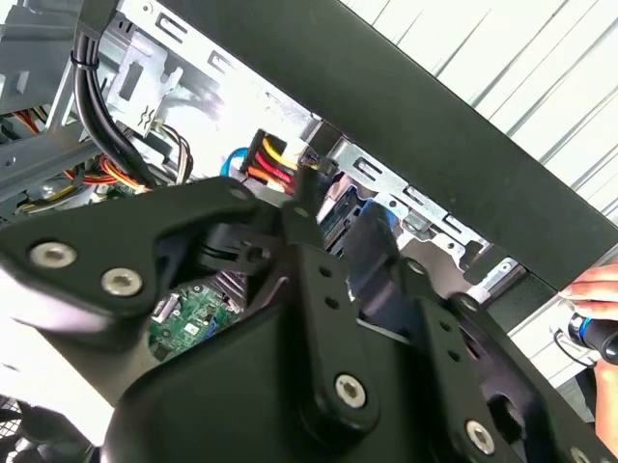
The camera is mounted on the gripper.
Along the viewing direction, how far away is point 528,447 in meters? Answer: 0.083 metres
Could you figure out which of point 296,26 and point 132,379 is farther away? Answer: point 296,26
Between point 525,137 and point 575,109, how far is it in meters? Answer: 0.041 metres
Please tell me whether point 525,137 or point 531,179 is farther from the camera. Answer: point 525,137
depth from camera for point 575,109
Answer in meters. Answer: 0.301 metres
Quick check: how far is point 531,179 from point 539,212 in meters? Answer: 0.015 metres
